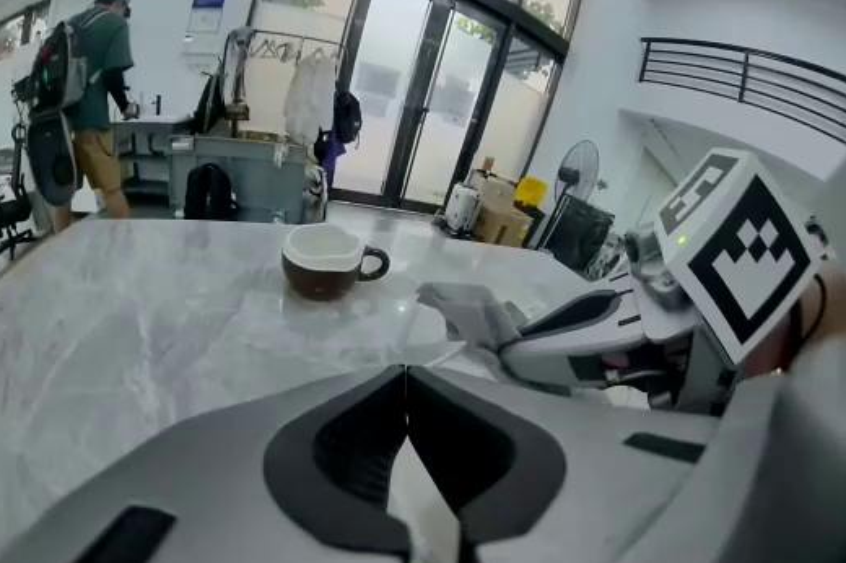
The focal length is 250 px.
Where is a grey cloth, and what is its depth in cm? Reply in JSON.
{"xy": [488, 324], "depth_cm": 17.8}
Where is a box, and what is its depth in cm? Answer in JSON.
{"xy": [506, 228], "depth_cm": 246.9}
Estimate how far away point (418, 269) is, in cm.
42.2
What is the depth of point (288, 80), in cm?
182.9
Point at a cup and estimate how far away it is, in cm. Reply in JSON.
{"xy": [321, 257], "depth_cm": 26.3}
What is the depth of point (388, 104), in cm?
231.7
